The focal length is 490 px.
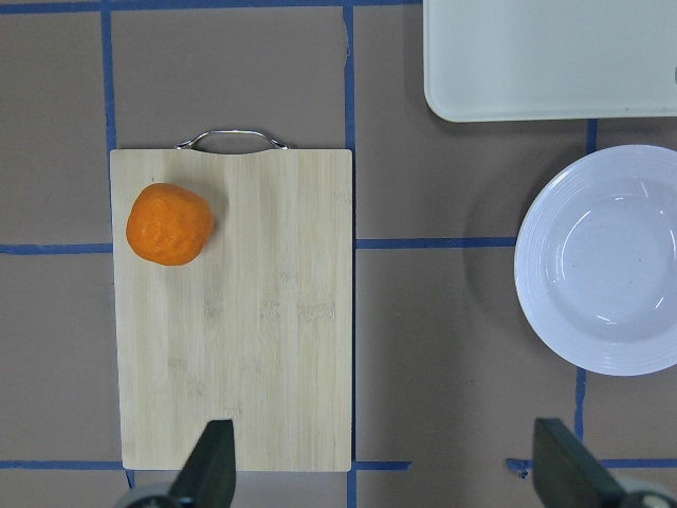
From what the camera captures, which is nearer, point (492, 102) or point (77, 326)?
point (492, 102)

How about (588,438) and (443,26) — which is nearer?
(443,26)

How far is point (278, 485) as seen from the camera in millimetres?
533

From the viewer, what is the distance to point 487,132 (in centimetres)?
49.2

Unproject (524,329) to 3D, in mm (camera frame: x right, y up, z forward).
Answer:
(191, -77, 512)

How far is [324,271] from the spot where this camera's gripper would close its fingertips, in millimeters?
343

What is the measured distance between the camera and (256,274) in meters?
0.500

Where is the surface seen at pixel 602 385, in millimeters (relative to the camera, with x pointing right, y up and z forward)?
(275, -137, 517)

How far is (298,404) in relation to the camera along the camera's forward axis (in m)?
0.515

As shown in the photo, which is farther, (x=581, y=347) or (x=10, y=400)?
(x=10, y=400)

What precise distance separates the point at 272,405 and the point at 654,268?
0.417 metres

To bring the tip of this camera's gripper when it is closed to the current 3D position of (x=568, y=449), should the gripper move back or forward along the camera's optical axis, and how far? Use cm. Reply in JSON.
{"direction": "back", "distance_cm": 3.4}

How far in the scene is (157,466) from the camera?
52.7cm

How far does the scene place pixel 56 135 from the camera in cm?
50.1

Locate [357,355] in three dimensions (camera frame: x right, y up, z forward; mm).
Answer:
(17, -104, 517)

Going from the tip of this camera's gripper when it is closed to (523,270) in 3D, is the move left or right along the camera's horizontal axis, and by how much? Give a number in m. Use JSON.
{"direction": "right", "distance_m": 0.163}

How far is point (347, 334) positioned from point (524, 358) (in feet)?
0.615

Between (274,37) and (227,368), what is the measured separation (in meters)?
0.339

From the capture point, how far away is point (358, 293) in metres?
0.510

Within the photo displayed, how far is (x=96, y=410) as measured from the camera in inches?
20.81

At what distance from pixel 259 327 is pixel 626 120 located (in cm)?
42.5

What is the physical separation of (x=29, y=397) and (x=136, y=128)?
1.025ft

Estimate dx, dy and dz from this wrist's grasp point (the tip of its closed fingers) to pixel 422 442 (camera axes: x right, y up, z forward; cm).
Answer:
(7.5, -14.3, 36.6)

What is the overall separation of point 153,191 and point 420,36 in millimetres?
295

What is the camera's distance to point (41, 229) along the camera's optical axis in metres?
0.510
